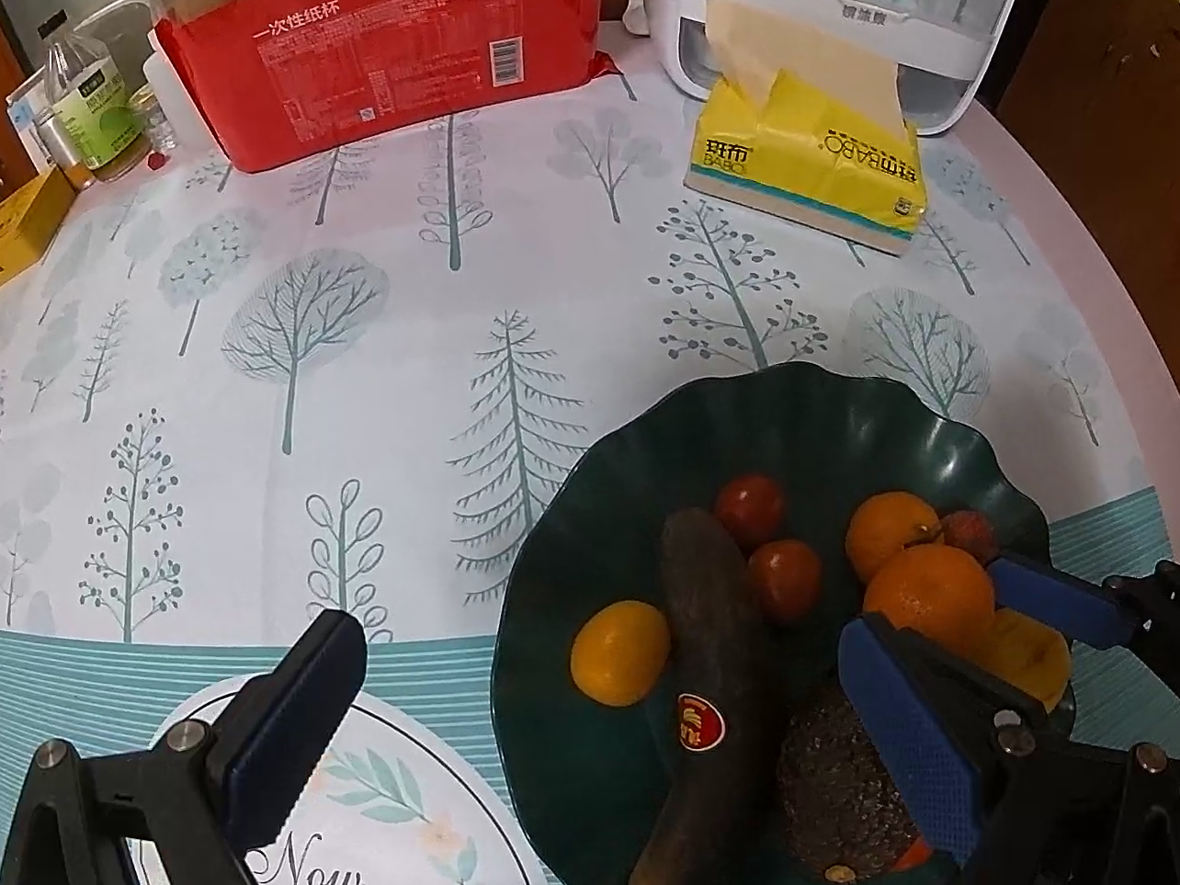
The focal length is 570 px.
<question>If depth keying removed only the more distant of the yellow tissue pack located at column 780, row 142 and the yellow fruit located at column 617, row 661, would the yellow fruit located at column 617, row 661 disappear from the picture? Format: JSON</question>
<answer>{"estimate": "no"}</answer>
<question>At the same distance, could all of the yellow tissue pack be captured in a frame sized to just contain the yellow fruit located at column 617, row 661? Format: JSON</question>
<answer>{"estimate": "no"}</answer>
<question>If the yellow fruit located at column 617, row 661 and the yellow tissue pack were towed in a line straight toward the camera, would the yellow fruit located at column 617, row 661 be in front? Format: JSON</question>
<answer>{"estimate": "yes"}</answer>
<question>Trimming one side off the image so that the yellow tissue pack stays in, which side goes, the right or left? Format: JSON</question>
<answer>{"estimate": "left"}</answer>
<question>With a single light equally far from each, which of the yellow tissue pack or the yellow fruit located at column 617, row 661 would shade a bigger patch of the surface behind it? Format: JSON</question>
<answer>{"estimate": "the yellow tissue pack"}</answer>
